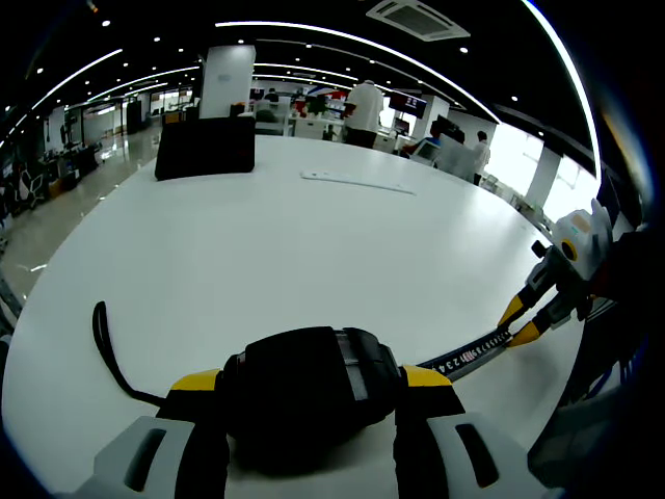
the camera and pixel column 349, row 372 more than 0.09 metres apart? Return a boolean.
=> False
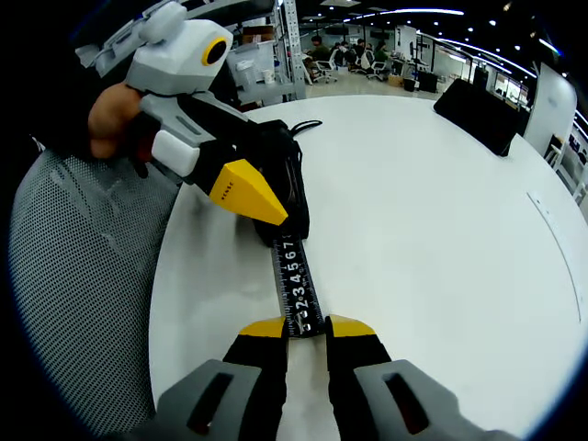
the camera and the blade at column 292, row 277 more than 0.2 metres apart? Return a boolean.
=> False
